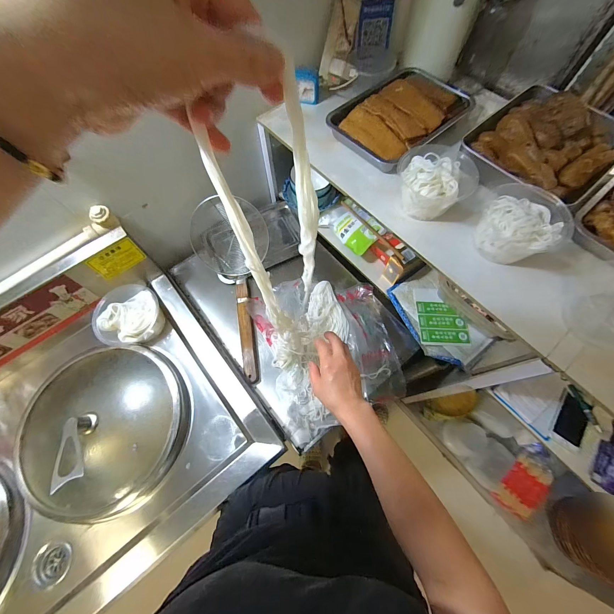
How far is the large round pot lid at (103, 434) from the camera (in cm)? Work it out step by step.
Endpoints: (104, 347), (104, 521)
Real size ≈ 34.1 cm
Apparent size = 521 − 347 = 174 px
Focal length ≈ 270 px
Distance = focal length × real size / apparent size = 270 × 34.1 / 174 = 52.9 cm
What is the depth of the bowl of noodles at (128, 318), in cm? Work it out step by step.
Endpoints: (92, 317), (164, 317)
Real size ≈ 17.0 cm
Apparent size = 164 − 92 = 72 px
Distance = focal length × real size / apparent size = 270 × 17.0 / 72 = 63.8 cm
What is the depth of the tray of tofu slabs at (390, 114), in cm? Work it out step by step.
Endpoints: (326, 120), (471, 99)
Real size ≈ 33.8 cm
Apparent size = √((471 − 326)² + (120 − 99)²) = 147 px
Distance = focal length × real size / apparent size = 270 × 33.8 / 147 = 62.1 cm
